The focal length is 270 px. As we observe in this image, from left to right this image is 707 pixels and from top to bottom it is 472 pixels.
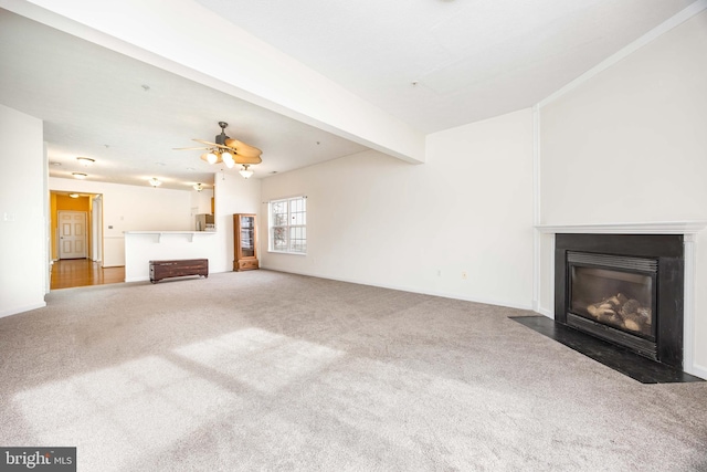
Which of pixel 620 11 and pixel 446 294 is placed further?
pixel 446 294

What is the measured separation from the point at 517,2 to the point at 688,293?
260 centimetres

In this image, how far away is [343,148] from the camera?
5422 millimetres

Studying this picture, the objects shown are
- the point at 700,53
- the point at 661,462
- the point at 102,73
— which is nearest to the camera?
the point at 661,462

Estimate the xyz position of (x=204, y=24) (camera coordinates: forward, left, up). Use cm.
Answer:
(205, 112, 159)

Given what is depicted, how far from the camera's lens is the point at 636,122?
98.3 inches

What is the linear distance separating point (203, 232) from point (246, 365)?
586 centimetres

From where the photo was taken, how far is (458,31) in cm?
228

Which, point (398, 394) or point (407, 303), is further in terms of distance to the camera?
point (407, 303)

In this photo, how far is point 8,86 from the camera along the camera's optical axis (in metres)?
3.05

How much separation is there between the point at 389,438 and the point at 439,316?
7.39ft

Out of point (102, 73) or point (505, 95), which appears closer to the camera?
point (102, 73)

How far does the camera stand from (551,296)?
339 centimetres

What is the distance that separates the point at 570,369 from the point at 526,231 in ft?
6.66

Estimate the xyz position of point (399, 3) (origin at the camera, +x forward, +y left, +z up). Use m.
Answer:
(2.02, -0.34, 1.72)

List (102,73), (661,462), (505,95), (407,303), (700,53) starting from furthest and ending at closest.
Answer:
(407,303), (505,95), (102,73), (700,53), (661,462)

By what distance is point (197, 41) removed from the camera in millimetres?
2010

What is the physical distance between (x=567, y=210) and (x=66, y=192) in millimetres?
13079

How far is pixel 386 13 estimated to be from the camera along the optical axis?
2109 millimetres

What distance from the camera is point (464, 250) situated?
4266 mm

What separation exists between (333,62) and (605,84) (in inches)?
108

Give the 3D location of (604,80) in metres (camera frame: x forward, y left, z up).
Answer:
(2.75, -2.54, 1.57)

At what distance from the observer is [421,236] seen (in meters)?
4.77
